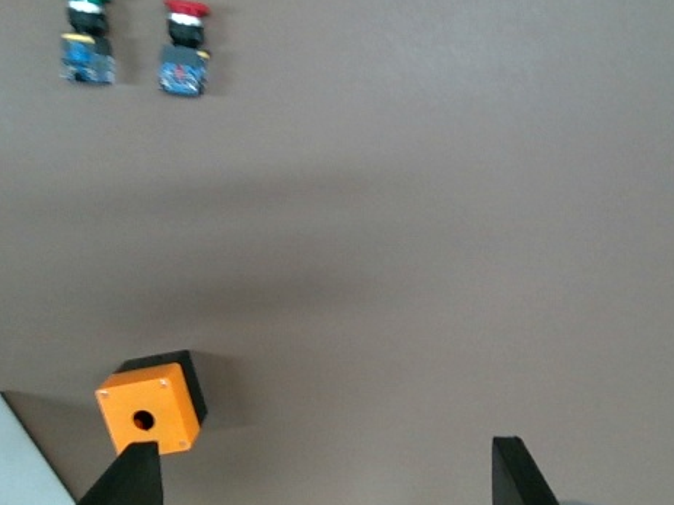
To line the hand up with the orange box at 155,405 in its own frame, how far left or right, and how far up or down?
Left: 7 inches; down: 5 inches
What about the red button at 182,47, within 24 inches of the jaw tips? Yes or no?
Yes
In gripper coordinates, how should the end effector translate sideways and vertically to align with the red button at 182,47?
Left: 6 inches; up: 8 inches
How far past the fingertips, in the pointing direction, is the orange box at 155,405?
14 inches
